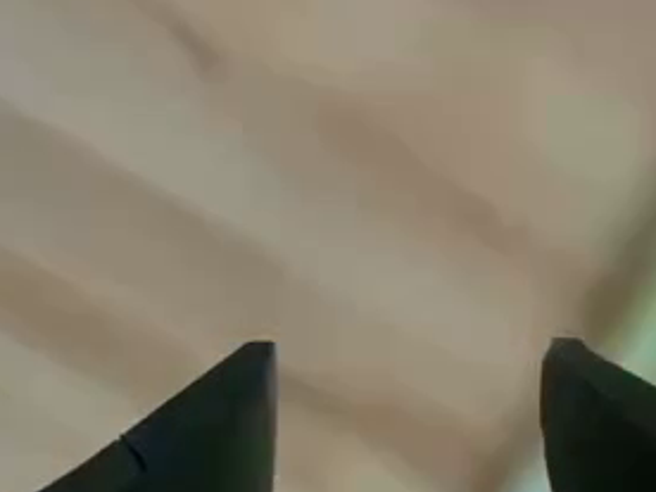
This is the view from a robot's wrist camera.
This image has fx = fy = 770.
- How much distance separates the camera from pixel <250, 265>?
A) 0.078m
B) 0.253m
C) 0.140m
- B
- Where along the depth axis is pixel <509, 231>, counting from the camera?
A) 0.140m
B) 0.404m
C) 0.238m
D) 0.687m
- C
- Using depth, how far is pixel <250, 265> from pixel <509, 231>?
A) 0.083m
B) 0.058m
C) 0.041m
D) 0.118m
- A
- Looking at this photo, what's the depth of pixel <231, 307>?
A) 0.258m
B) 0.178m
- A
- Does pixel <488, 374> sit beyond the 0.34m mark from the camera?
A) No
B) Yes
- A
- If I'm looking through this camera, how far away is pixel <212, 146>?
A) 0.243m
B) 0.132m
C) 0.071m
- A
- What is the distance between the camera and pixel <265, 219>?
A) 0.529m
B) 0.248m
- B
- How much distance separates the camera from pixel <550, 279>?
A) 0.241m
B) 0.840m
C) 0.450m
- A
